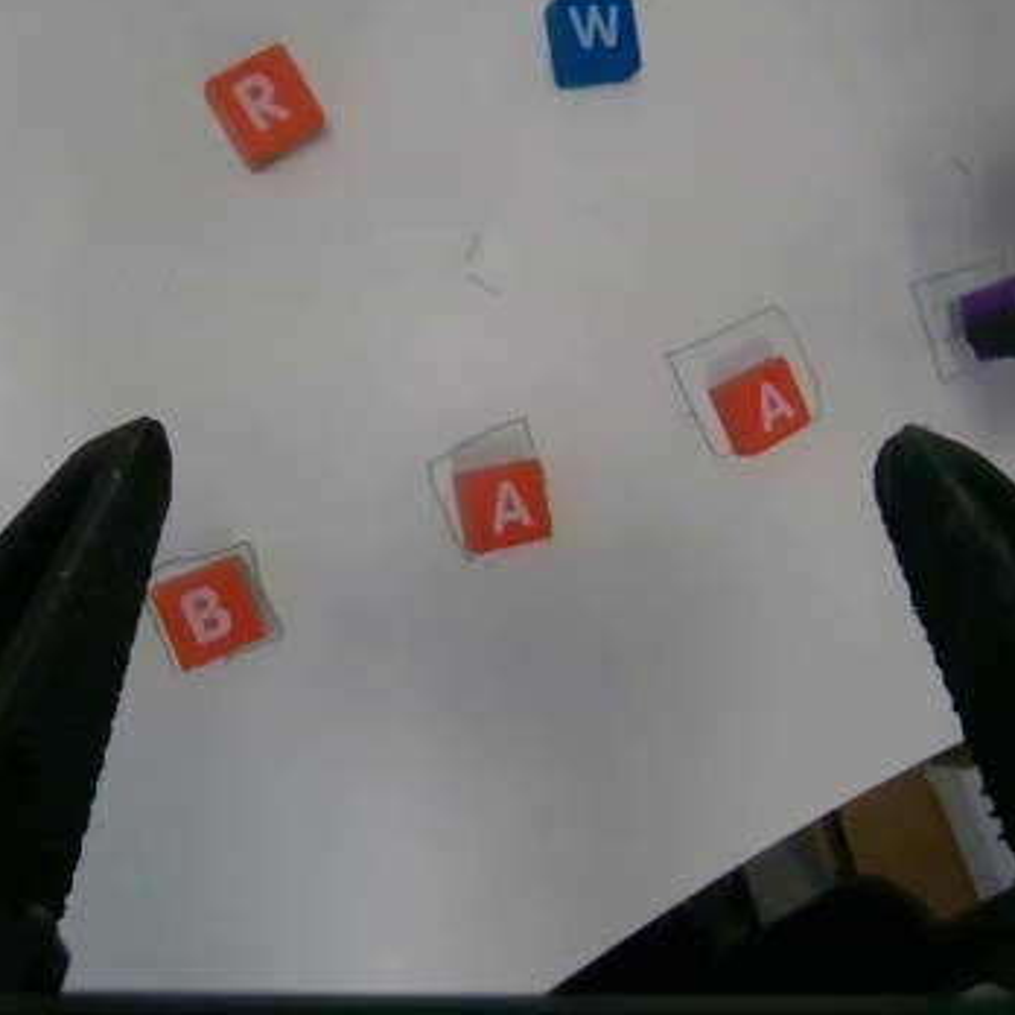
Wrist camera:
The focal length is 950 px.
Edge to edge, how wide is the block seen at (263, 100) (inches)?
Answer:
approx. 1.2 inches
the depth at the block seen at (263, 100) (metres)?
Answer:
approx. 0.313 metres
